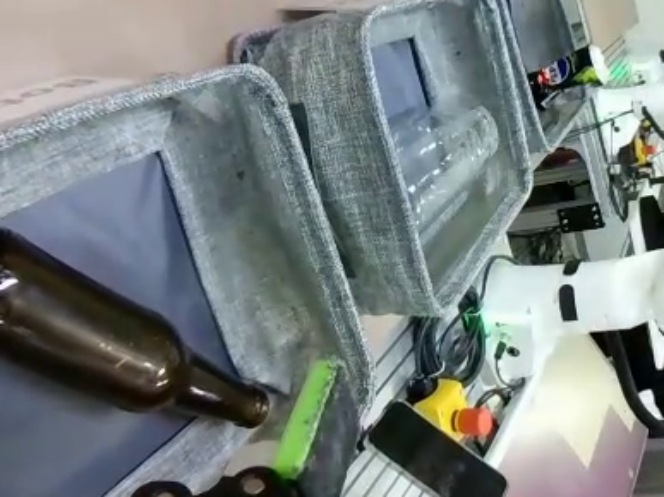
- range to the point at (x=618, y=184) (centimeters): 196.1
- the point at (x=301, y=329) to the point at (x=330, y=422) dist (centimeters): 27.9
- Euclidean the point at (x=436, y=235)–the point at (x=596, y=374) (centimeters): 77.0
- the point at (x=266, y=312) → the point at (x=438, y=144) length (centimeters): 26.1
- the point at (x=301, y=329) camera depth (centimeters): 40.2
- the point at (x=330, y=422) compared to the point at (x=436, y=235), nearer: point at (x=330, y=422)
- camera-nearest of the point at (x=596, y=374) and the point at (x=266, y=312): point at (x=266, y=312)
